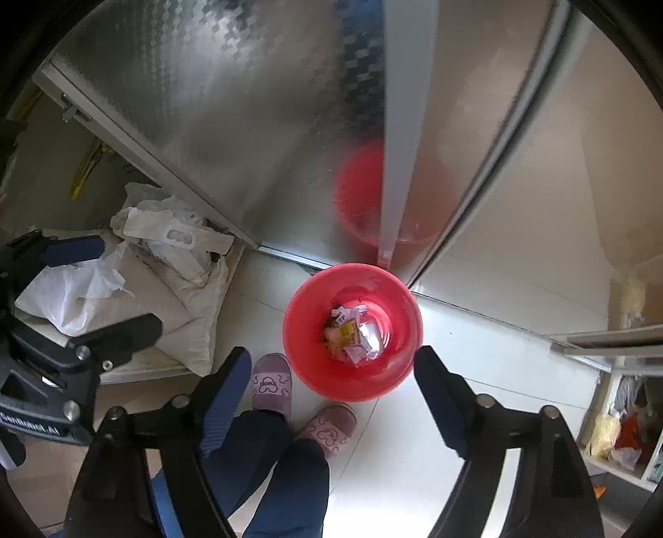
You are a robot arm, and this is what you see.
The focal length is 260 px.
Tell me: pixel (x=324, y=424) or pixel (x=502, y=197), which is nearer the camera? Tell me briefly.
Pixel (x=502, y=197) is nearer.

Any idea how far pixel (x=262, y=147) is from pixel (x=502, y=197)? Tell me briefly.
Straight line: 18.1 cm.

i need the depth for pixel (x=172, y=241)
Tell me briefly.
Somewhere near 38.1 cm.

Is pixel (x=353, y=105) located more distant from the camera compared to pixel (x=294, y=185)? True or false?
false

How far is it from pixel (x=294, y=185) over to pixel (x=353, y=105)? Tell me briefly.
I get 12.9 cm.

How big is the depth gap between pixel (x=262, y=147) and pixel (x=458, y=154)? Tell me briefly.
Around 5.4 cm, I think.

